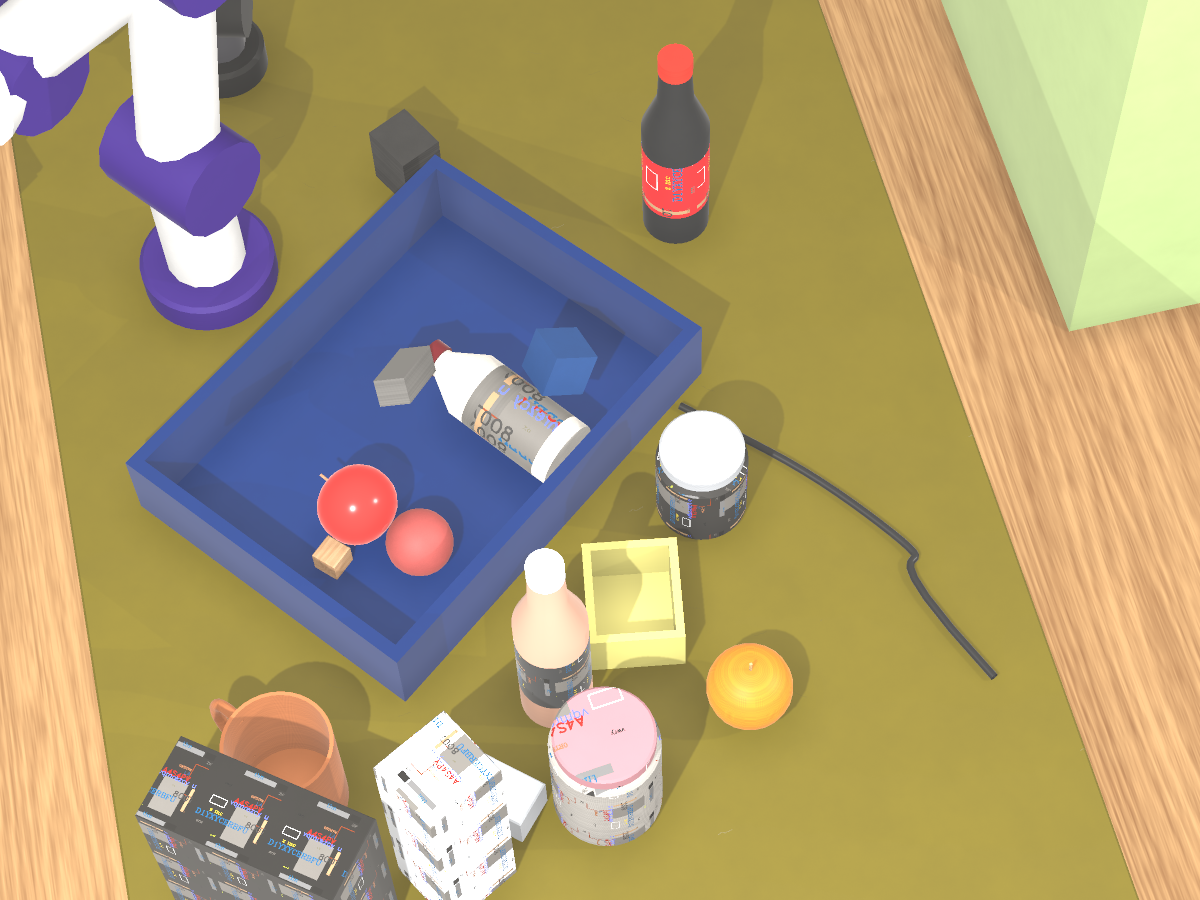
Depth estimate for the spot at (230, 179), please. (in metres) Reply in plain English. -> 2.21 m.
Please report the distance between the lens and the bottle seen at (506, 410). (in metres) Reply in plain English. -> I'd estimate 2.22 m.
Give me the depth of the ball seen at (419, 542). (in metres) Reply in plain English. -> The camera is 2.18 m from the ball seen at (419, 542).
